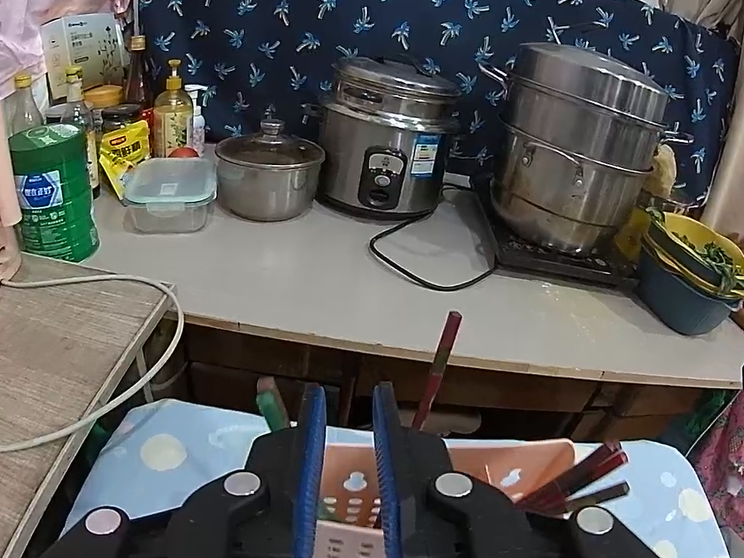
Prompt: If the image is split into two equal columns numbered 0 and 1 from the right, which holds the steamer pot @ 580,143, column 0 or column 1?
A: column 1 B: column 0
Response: B

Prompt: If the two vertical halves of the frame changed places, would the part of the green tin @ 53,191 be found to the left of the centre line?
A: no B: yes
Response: A

